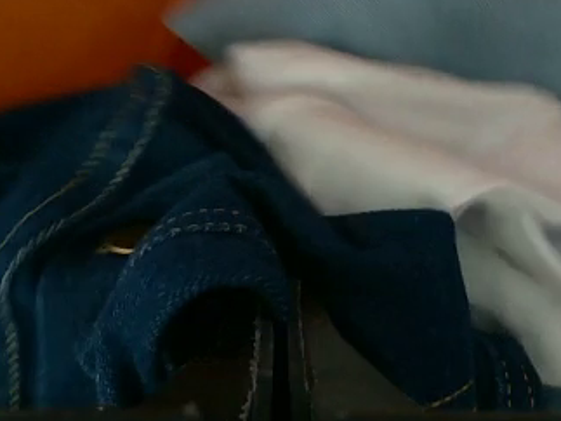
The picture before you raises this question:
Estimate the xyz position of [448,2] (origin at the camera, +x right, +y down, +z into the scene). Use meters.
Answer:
(0.051, -0.063, 0.206)

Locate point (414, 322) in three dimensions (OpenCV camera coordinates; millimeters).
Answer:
(28, 23, 141)

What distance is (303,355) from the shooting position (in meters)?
0.099

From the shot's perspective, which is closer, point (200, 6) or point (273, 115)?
point (273, 115)

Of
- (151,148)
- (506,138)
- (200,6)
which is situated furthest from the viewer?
(200,6)

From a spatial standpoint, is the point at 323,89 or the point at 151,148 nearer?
the point at 151,148

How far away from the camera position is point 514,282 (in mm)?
177

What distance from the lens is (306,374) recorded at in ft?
0.297

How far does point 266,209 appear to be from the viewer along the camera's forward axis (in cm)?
14.2

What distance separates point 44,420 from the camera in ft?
0.113

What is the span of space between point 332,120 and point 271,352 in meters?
0.090

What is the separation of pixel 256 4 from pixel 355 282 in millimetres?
120

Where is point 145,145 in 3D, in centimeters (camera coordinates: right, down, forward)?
(-3.3, -1.6, 16.5)

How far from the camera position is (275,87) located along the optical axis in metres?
0.196

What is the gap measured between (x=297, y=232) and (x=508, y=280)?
0.227 ft

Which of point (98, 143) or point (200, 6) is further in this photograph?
point (200, 6)

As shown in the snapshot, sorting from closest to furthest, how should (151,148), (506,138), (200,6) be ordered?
(151,148)
(506,138)
(200,6)

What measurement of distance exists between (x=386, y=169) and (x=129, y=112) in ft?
0.216

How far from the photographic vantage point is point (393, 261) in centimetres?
14.4

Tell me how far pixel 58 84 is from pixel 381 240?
0.136 m

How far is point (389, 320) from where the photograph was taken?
139 mm

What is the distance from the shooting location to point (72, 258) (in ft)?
0.513

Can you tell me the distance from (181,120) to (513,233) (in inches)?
3.46
